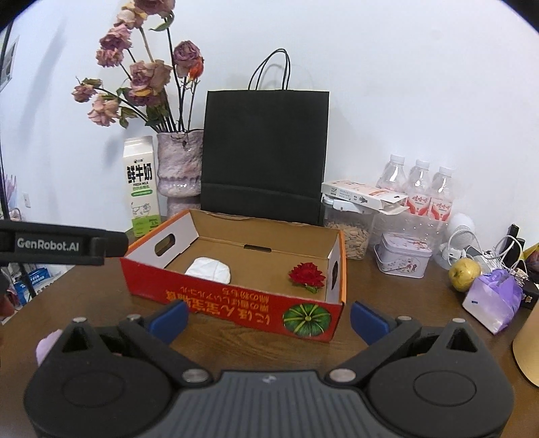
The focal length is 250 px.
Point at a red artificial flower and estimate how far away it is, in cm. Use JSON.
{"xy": [307, 273], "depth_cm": 39.3}
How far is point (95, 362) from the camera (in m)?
0.05
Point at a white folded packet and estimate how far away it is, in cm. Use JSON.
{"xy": [209, 268], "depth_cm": 41.7}
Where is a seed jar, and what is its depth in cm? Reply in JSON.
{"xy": [350, 233], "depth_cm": 47.6}
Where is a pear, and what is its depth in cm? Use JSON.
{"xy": [466, 273], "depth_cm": 37.0}
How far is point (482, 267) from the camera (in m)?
0.40
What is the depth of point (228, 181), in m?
0.49
